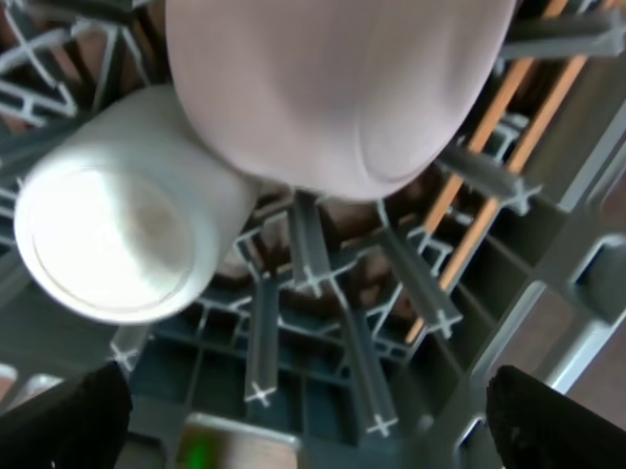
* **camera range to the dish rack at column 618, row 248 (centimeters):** 16.0
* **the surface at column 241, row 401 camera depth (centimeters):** 22.3
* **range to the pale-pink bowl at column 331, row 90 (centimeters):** 9.7
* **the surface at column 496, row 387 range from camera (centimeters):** 9.3
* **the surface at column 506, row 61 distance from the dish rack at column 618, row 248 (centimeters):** 9.7
